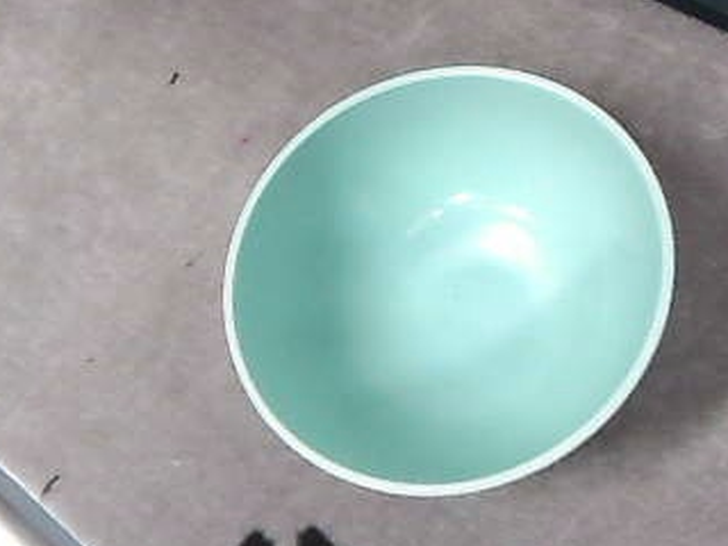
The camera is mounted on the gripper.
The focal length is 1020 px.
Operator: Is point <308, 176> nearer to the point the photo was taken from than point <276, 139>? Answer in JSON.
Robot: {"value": true}
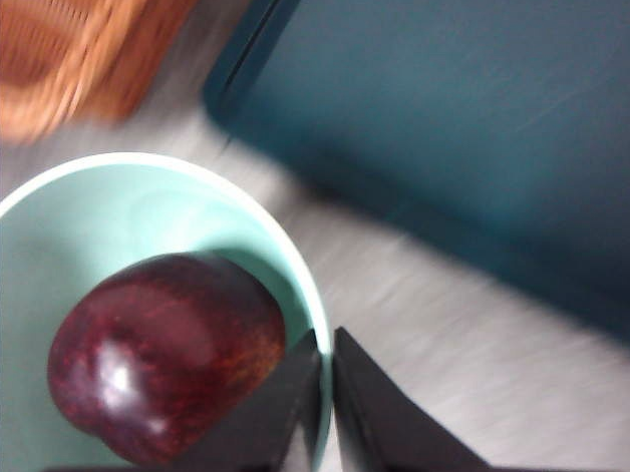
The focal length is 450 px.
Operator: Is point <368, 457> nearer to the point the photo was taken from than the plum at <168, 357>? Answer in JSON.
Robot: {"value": true}
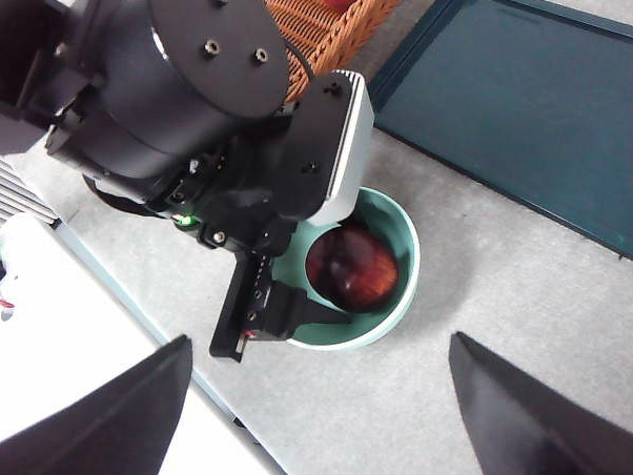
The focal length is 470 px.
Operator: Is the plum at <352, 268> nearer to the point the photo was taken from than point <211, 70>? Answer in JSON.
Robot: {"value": false}
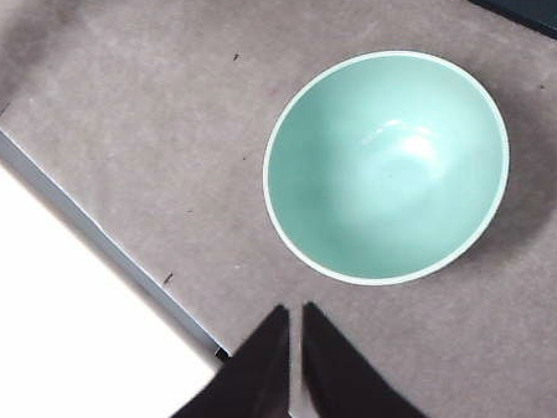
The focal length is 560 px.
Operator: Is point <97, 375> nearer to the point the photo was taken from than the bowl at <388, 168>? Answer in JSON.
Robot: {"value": false}
